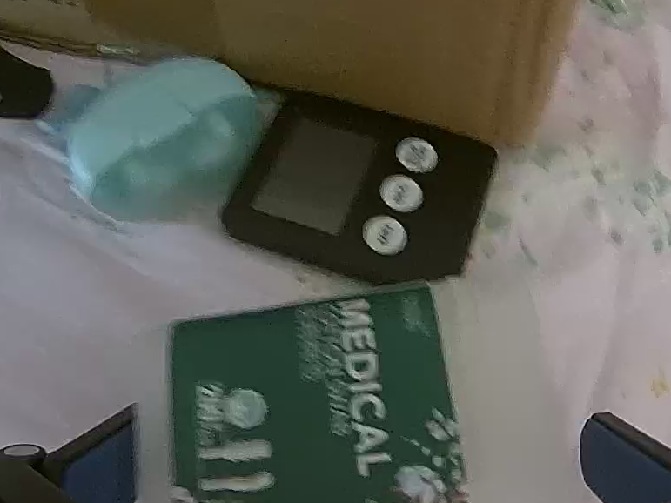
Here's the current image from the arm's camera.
Width-wise, the black digital timer near (354, 191) comes in at 7cm.
The camera is separated from the black digital timer near (354, 191) by 18cm.
